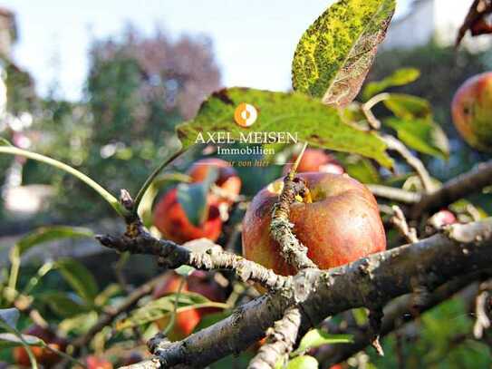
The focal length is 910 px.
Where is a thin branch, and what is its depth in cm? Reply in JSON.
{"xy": [196, 257], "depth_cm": 42.3}
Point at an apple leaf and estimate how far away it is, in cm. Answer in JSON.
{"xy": [284, 121], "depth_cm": 40.2}
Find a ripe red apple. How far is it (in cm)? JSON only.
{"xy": [317, 223], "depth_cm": 46.1}
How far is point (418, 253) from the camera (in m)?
0.361
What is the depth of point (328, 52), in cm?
44.0
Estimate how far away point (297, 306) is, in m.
0.388
